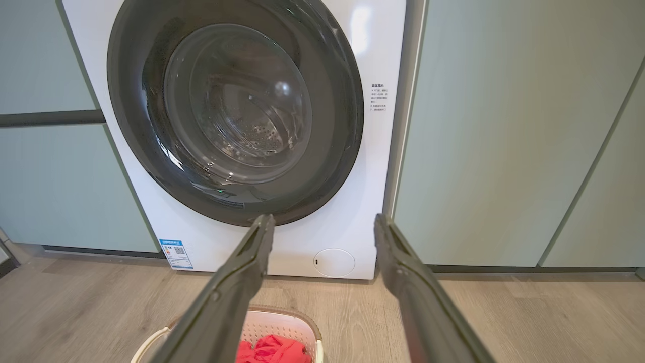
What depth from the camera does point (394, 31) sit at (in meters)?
0.420

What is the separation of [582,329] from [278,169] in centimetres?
83.4

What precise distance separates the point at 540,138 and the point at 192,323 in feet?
2.238

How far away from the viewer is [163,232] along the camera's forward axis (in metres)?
0.673

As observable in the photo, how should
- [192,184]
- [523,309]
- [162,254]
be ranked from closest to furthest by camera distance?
[192,184] → [523,309] → [162,254]

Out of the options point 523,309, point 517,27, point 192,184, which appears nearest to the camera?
point 517,27

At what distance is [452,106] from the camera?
19.09 inches

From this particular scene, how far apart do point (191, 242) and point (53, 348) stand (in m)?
0.399

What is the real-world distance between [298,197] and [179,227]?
1.168 ft

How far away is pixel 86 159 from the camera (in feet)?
1.936

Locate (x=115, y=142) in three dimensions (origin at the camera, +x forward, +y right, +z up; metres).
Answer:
(0.550, -0.458, 0.085)

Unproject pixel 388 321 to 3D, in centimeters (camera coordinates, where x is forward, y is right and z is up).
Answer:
(61.4, 17.3, -35.4)

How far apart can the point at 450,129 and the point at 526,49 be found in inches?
7.40

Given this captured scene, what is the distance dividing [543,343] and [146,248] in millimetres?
1067

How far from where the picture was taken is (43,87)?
508 millimetres

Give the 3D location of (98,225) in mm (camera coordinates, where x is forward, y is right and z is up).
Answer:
(698, -635, -132)

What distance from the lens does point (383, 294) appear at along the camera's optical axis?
0.687 metres

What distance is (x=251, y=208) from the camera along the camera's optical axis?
1.858 ft

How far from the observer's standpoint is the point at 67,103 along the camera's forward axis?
1.716ft

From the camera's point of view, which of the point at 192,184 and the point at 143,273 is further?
the point at 143,273

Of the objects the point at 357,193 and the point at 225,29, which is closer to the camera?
the point at 225,29

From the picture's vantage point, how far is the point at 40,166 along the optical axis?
61.2 cm

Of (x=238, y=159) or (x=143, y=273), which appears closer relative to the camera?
(x=238, y=159)
